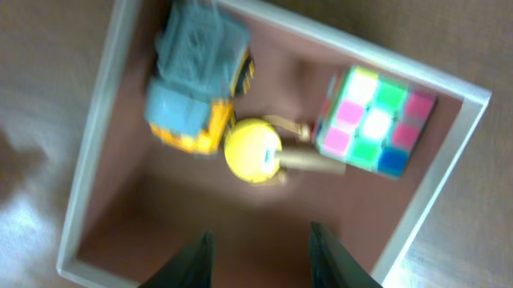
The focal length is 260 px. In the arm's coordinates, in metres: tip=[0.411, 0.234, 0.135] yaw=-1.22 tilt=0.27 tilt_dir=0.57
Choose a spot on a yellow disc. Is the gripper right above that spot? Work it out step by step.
Yellow disc: pixel (252, 141)
Spot straight below the gripper: (264, 159)
Error right in the image: about -0.011 m
Error up in the image: about 0.016 m
Image right, in the arm's axes = (cos(yaw), sin(yaw)) = (cos(-1.22), sin(-1.22)) = (0.344, -0.939)
Image up, in the arm's axes = (-sin(yaw), cos(yaw)) = (0.939, 0.344)
Move = error right * image right + error up * image up = -0.011 * (0.344, -0.939) + 0.016 * (0.939, 0.344) = (0.011, 0.016) m
Target = tip + move = (0.411, 0.234) + (0.011, 0.016) = (0.422, 0.250) m
Length of the move = sqrt(0.011^2 + 0.016^2) = 0.019 m
Lined up (within 0.02 m)? 0.019 < 0.02, so yes
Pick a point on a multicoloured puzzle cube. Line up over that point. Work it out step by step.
Multicoloured puzzle cube: pixel (377, 111)
Spot straight below the gripper: (264, 159)
Error right in the image: about 0.072 m
Error up in the image: about 0.044 m
Image right, in the arm's axes = (cos(yaw), sin(yaw)) = (cos(-1.22), sin(-1.22)) = (0.344, -0.939)
Image up, in the arm's axes = (-sin(yaw), cos(yaw)) = (0.939, 0.344)
Move = error right * image right + error up * image up = 0.072 * (0.344, -0.939) + 0.044 * (0.939, 0.344) = (0.066, -0.052) m
Target = tip + move = (0.411, 0.234) + (0.066, -0.052) = (0.477, 0.182) m
Length of the move = sqrt(0.066^2 + (-0.052)^2) = 0.084 m
Lined up before moving (within 0.02 m)? 0.084 >= 0.02, so no
